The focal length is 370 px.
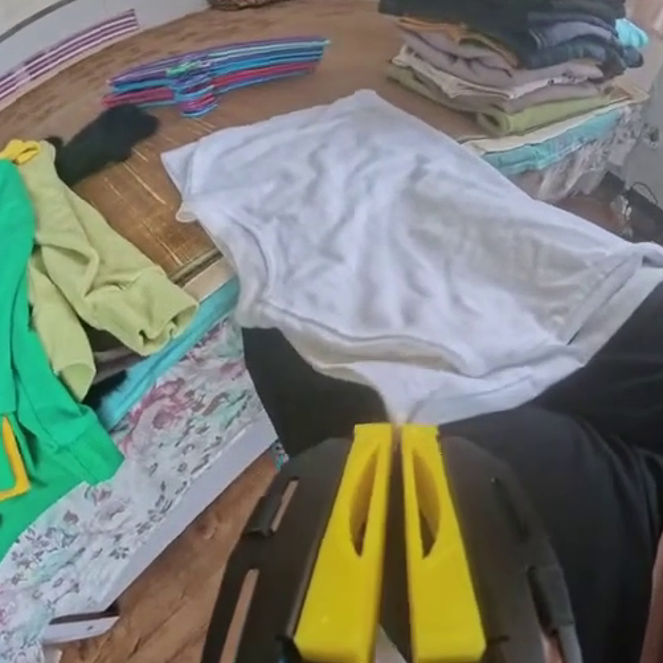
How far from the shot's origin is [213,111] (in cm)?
67.0

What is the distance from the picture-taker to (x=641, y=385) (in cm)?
20.8

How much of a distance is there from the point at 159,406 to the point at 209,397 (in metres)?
0.08

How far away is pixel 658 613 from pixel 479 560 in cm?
17.2

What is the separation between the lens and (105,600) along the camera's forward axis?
0.52 metres

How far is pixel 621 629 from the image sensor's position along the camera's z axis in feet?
0.36

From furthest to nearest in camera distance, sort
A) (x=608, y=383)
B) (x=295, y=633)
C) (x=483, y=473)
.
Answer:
(x=608, y=383) > (x=483, y=473) > (x=295, y=633)

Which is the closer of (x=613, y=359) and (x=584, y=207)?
(x=613, y=359)

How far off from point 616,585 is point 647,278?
25.2cm

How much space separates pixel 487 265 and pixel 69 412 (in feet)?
1.31

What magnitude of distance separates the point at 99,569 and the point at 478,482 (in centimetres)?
63.0

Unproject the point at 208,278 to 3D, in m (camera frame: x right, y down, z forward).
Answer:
(-0.126, -0.057, 0.383)

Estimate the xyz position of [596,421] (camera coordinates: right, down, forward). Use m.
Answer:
(0.185, 0.055, 0.213)

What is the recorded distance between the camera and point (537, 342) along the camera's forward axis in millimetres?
250

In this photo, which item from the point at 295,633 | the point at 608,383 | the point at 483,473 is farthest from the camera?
the point at 608,383

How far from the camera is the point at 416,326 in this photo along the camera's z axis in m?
0.29

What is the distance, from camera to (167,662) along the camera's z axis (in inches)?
23.36

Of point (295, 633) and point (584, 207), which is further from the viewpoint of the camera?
point (584, 207)

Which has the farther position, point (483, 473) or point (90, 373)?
point (90, 373)

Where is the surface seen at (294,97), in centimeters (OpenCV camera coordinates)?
(-8.8, -46.6, 68.9)

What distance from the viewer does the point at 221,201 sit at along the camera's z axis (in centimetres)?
44.3

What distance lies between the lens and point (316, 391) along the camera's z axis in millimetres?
260

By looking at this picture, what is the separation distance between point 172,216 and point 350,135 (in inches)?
10.75
